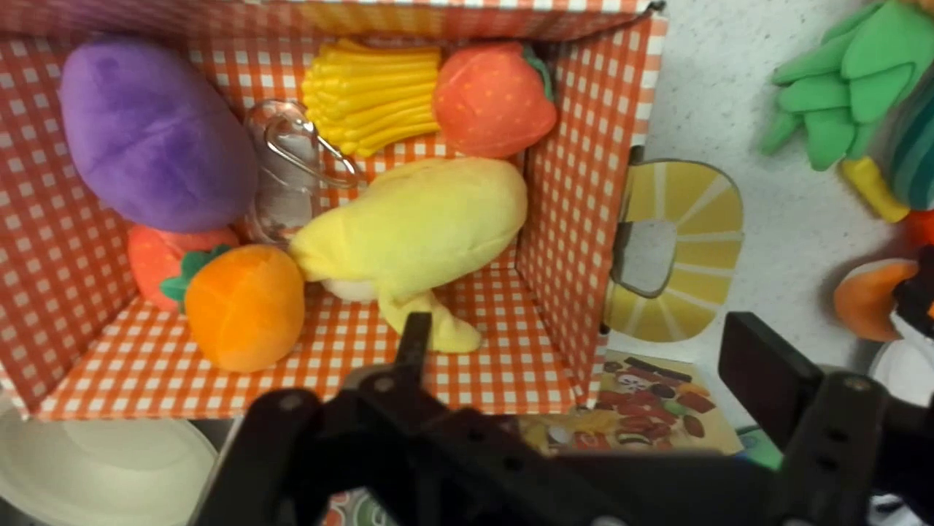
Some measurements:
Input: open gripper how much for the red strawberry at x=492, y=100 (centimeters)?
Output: Around 4.8 cm across.
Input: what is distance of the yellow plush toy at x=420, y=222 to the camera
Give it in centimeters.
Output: Approximately 24.2 cm.
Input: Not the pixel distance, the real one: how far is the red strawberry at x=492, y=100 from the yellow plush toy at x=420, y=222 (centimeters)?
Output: It comes to 6.2 cm.
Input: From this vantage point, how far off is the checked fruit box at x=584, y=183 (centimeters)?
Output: Depth: 22.7 cm.
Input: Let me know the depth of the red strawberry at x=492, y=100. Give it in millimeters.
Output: Roughly 221 mm from the viewpoint.
